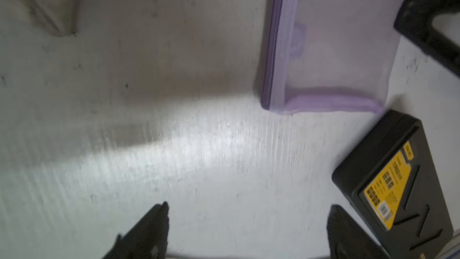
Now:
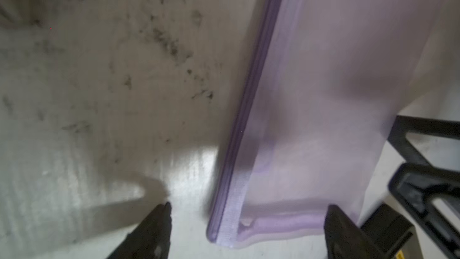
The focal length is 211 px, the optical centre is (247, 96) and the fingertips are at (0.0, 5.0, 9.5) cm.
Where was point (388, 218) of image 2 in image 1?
[395, 119]
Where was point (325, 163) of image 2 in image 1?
[348, 53]
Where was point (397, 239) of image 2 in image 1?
[404, 132]
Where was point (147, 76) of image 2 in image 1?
out of view
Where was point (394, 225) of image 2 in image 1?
[401, 122]
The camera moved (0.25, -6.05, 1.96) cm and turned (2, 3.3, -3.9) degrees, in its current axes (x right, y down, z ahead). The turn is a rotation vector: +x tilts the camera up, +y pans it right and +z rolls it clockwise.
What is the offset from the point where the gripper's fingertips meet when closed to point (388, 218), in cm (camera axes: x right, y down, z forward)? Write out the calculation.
Match in image 1: (395, 119)
Lens distortion: small
Without the rotation = (395, 119) rotated by (-2, -3.3, 3.9) degrees = (376, 135)
Shift in y = 135 - 218 = -83 px
Pixels from centre = 135 - 96 = 39 px
Depth = (focal length * move down - pixels from centre * move ahead) / shift = (211 * (-6.05) - 39 * 1.96) / (-83) = (-1276.55 - 76.44) / (-83) = -1352.99 / (-83) = 16.3 cm
Right of the camera ~ 10.9 cm
Down from the camera ~ 8.8 cm
Offset = (right, down, depth) - fingertips = (10.9, 8.8, 16.3) - (0.0, 5.0, 9.5) = (10.9, 3.8, 6.8) cm
Is that point where the fingertips would close? no
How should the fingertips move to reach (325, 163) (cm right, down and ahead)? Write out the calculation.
Match in image 1: (348, 53)
Lens distortion: small
Without the rotation = (348, 53) rotated by (-2, -3.3, 3.9) degrees = (335, 68)
Shift in y = 68 - 163 = -95 px
Pixels from centre = 68 - 96 = -28 px
Depth = (focal length * move down - pixels from centre * move ahead) / shift = (211 * (-6.05) - (-28) * 1.96) / (-95) = (-1276.55 - (-54.88)) / (-95) = -1221.67 / (-95) = 12.9 cm
Right of the camera ~ 4.8 cm
Down from the camera ~ 3.8 cm
Offset = (right, down, depth) - fingertips = (4.8, 3.8, 12.9) - (0.0, 5.0, 9.5) = (4.8, -1.2, 3.4) cm
Is that point where the fingertips would close? no
